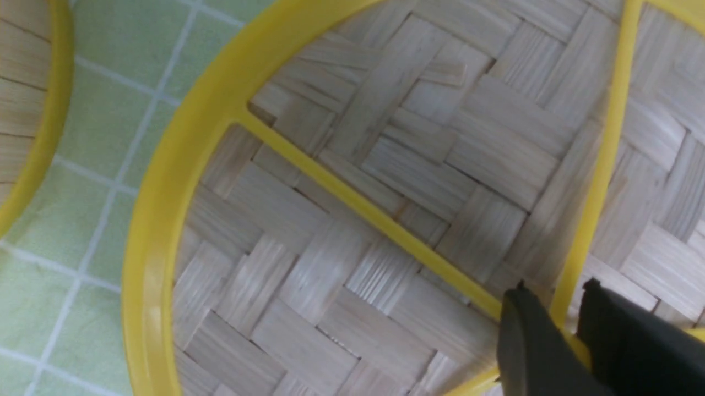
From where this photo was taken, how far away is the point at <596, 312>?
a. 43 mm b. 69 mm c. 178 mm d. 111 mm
d
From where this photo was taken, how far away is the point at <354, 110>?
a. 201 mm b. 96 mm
a
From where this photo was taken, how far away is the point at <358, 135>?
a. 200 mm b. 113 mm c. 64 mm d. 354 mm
a
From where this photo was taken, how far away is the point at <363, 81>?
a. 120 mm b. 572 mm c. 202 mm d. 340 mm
c
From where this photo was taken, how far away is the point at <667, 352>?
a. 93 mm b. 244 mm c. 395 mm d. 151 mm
a
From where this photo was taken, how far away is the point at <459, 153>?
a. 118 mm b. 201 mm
b
